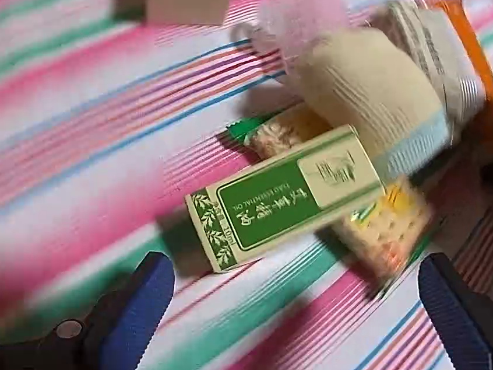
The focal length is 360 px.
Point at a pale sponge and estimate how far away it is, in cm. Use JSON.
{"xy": [354, 78], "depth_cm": 14.9}
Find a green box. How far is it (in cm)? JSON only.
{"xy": [305, 189], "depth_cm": 13.1}
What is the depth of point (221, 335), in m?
0.131
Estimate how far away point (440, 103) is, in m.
0.164
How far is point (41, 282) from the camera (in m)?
0.113
